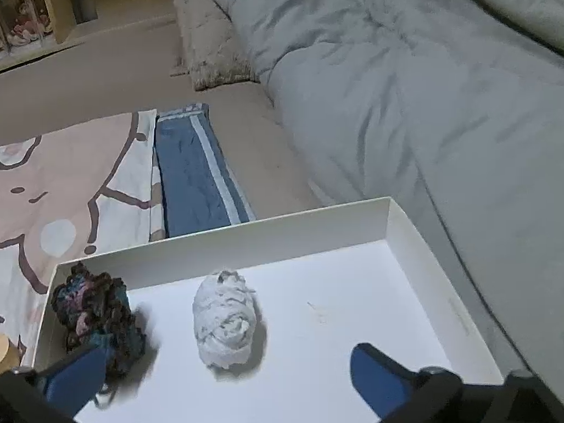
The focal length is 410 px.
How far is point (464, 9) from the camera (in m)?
0.465
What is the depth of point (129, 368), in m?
0.310
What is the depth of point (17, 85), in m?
0.873
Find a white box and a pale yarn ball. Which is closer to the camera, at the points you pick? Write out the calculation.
White box: pixel (336, 278), depth ≈ 35.5 cm
Pale yarn ball: pixel (223, 307), depth ≈ 29.6 cm
Compare the depths: 29.6 < 35.5
Answer: pale yarn ball
